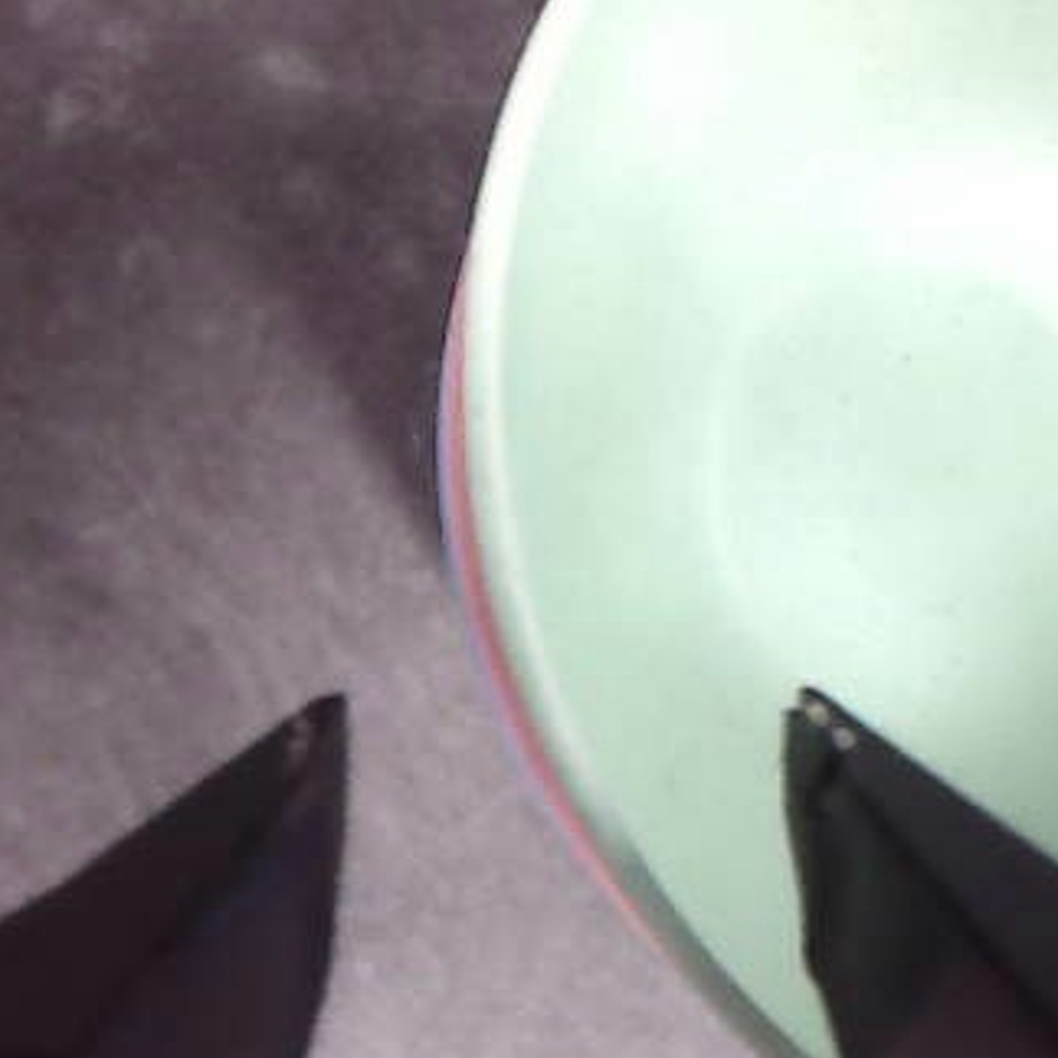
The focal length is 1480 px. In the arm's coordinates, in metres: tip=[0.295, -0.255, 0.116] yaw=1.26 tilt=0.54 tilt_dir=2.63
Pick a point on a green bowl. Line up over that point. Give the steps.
Green bowl: at (1026, 306)
Where the gripper would land: (568, 742)
Gap right in the picture ≈ 0.081 m
Gap up in the picture ≈ 0.064 m
Picture right, in the arm's axes = (cos(yaw), sin(yaw)) = (cos(1.26), sin(1.26)) = (0.306, 0.952)
Picture up, in the arm's axes = (-sin(yaw), cos(yaw)) = (-0.952, 0.306)
Move = gap right × picture right + gap up × picture up = 0.081 × (0.306, 0.952) + 0.064 × (-0.952, 0.306) = (-0.036, 0.097) m
Target = tip + move = (0.295, -0.255) + (-0.036, 0.097) = (0.259, -0.158) m
Distance to move = √((-0.036)² + 0.097²) = 0.103 m
Lined up before the move (within 0.02 m)? 0.103 ≥ 0.02, so no
